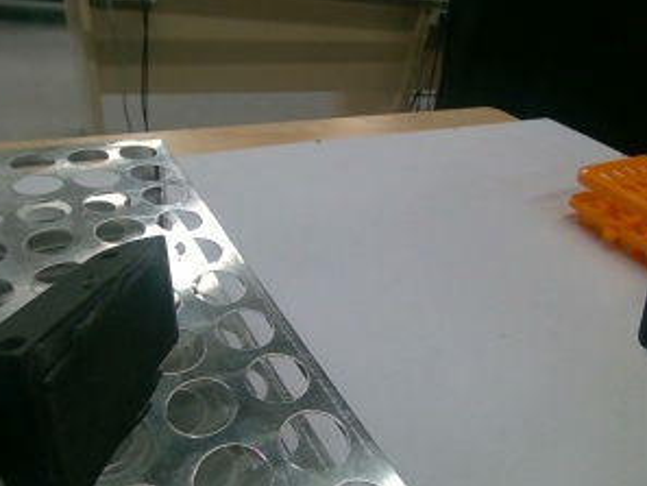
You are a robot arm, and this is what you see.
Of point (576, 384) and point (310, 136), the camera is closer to point (576, 384).
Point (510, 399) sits 242 mm from the camera.
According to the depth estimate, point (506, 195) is 446 mm from the camera.
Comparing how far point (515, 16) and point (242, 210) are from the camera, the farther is point (515, 16).
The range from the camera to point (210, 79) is 1584 mm.
